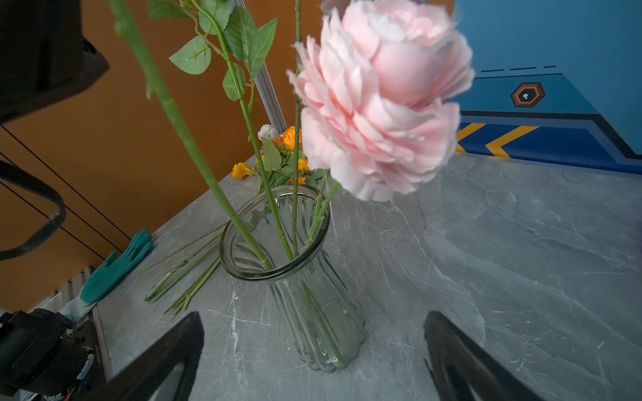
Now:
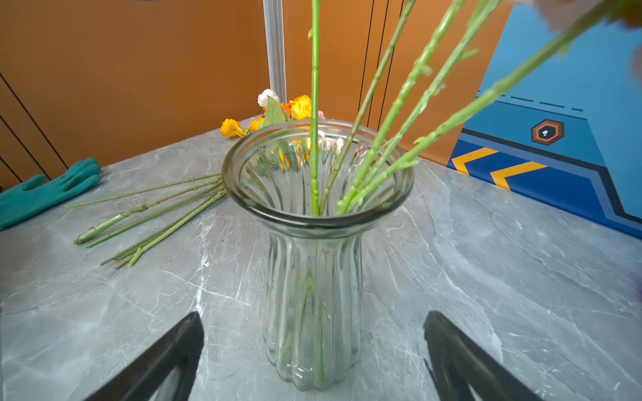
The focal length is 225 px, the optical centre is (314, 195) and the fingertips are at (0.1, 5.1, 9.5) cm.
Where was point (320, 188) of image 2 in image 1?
[286, 233]
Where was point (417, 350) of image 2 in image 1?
[406, 340]
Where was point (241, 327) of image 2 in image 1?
[266, 345]
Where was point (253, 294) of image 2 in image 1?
[273, 316]
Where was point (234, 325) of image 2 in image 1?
[261, 344]
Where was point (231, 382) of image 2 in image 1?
[263, 387]
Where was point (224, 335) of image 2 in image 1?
[255, 353]
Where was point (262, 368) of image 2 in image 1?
[284, 374]
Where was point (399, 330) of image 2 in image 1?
[391, 325]
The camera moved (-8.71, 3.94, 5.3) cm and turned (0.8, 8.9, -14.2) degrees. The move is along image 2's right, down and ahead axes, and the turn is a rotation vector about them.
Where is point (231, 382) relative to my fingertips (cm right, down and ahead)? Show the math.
In image 1: (263, 387)
Lens distortion: small, but non-square pixels can throw off triangulation
Depth ~ 22.4 cm
Right of the camera ~ -8.2 cm
Down from the camera ~ 17.4 cm
From the fingertips = (right, down, depth) - fingertips = (-8.2, 17.4, 22.4) - (0.1, 5.1, 9.5) = (-8.3, 12.3, 12.9) cm
Would the fingertips close on that exact spot? no
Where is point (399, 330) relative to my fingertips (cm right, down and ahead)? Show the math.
In image 1: (391, 325)
Lens distortion: small
With the camera's turn undone = (391, 325) rotated by (-0.8, -8.9, 14.2) degrees = (321, 336)
Disparity in x = 321 - 399 = -78 px
Pixels from centre = 321 - 314 = 7 px
Depth = (focal length * move right - pixels from centre * move ahead) / disparity = (225 * (-8.71) - 7 * 5.3) / (-78) = (-1959.75 - 37.1) / (-78) = -1996.85 / (-78) = 25.6 cm
Right of the camera ~ 9.7 cm
Down from the camera ~ 14.4 cm
From the fingertips = (right, down, depth) - fingertips = (9.7, 14.4, 25.6) - (0.1, 5.1, 9.5) = (9.6, 9.3, 16.1) cm
Would the fingertips close on that exact spot? no
